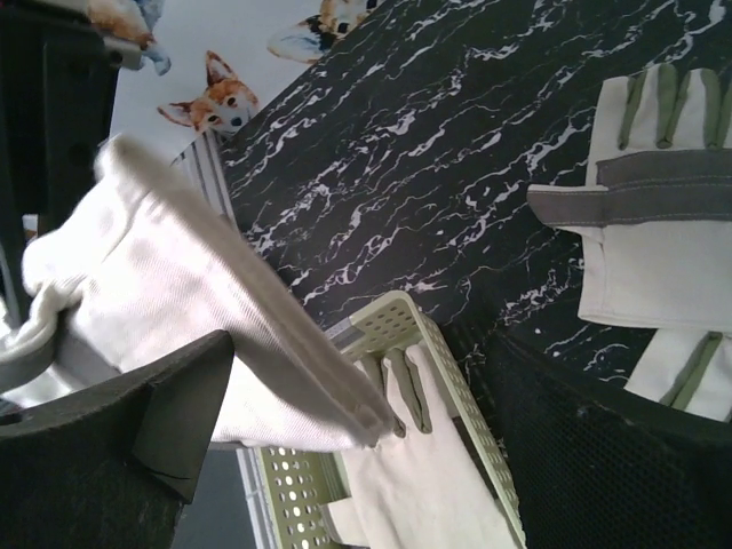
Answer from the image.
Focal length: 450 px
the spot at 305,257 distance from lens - 60cm.
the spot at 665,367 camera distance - 35cm.
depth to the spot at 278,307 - 14cm.
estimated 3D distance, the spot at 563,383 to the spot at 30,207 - 21cm.
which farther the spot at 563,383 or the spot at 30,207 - The spot at 30,207.
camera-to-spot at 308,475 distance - 47cm.
